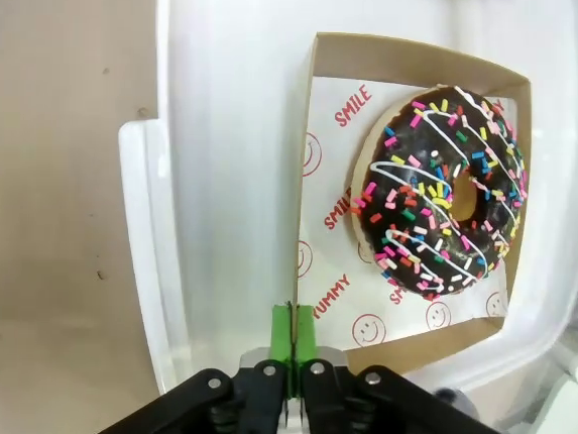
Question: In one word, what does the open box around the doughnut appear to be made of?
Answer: Cardboard

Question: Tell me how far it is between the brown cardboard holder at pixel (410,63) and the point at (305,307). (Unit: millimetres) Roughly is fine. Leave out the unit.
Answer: 105

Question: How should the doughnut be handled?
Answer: It should be held gently by its sides to avoid crushing it or smearing the topping.

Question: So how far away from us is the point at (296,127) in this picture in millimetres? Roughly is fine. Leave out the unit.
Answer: 149

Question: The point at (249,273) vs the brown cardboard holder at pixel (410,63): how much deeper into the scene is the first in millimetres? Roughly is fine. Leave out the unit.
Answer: 27

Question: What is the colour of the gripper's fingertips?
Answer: Bright green

